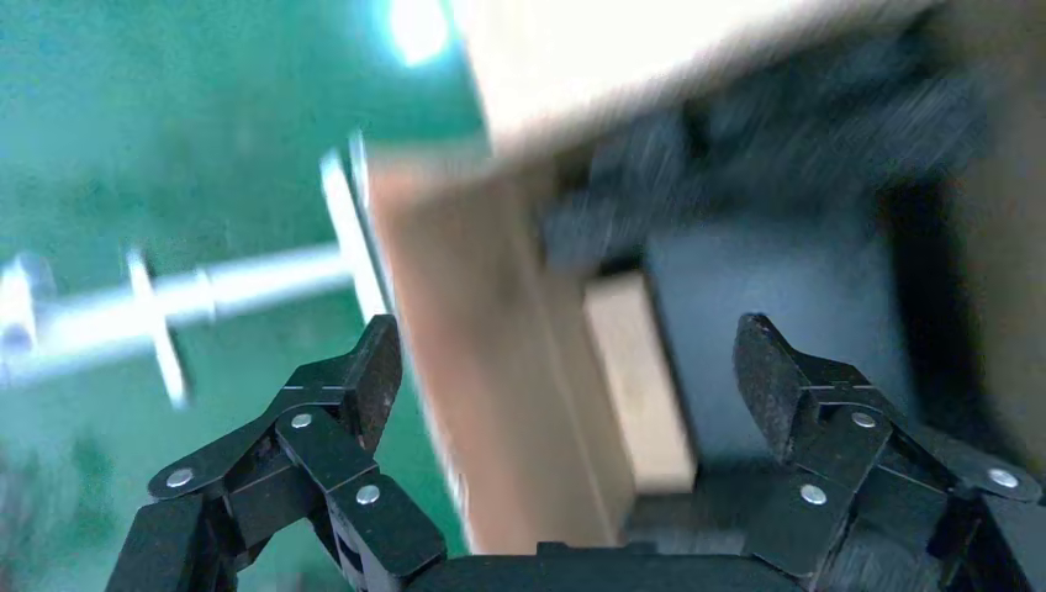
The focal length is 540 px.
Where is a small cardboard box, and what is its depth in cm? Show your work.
Position in the image: (634, 384)
Edges: (611, 277), (669, 492)
Apparent span = sqrt((669 - 611)**2 + (492 - 277)**2) = 223 px
Physical span ~ 18.8 cm
Distance = focal length * physical span / apparent span = 540 * 18.8 / 223 = 45.5 cm
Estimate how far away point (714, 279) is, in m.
0.418
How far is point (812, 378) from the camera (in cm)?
12.4
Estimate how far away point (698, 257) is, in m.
0.417
